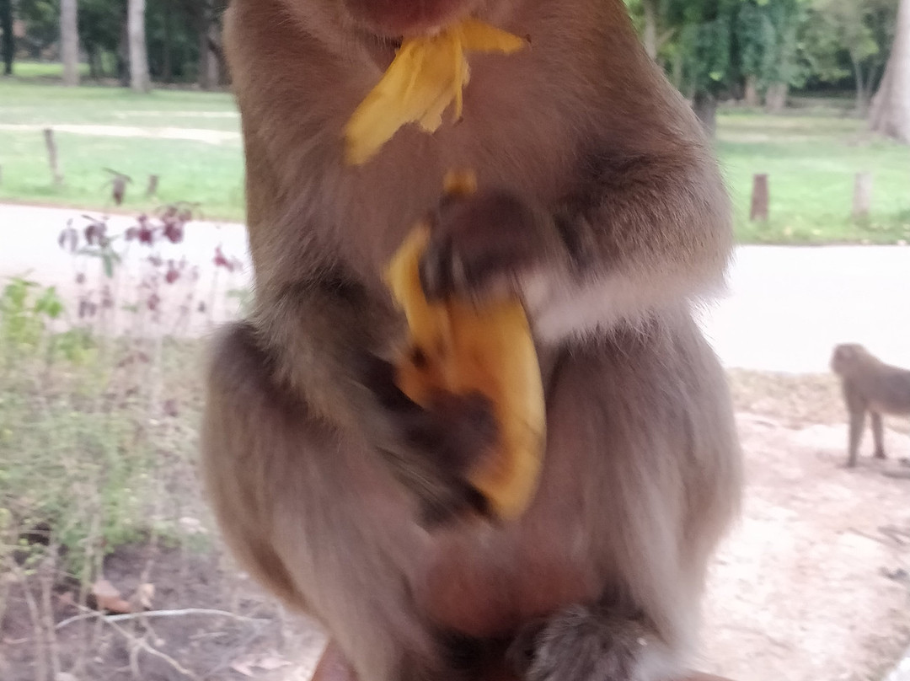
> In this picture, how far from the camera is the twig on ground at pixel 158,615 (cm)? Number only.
117
